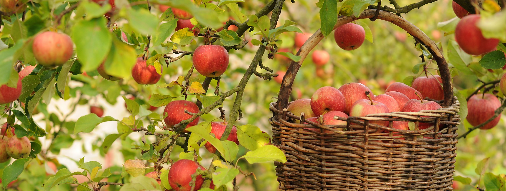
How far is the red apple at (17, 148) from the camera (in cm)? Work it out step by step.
Edge pixels: (6, 147), (31, 147)
Actual size ≈ 4.4 cm
Apparent size = 31 − 6 = 25 px
Focal length ≈ 2100 px
Depth = focal length × actual size ÷ apparent size = 2100 × 4.4 ÷ 25 = 369.6 cm
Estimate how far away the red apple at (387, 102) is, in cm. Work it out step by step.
Edge pixels: (377, 95), (399, 111)
Actual size ≈ 4.7 cm
Apparent size = √((399 − 377)² + (111 − 95)²) = 27 px
Depth = focal length × actual size ÷ apparent size = 2100 × 4.7 ÷ 27 = 365.6 cm
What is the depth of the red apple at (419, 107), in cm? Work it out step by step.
Edge pixels: (408, 100), (432, 125)
Actual size ≈ 5.9 cm
Apparent size = √((432 − 408)² + (125 − 100)²) = 35 px
Depth = focal length × actual size ÷ apparent size = 2100 × 5.9 ÷ 35 = 354.0 cm
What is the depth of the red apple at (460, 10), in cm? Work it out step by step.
Edge pixels: (452, 2), (468, 14)
Actual size ≈ 3.6 cm
Apparent size = √((468 − 452)² + (14 − 2)²) = 20 px
Depth = focal length × actual size ÷ apparent size = 2100 × 3.6 ÷ 20 = 378.0 cm
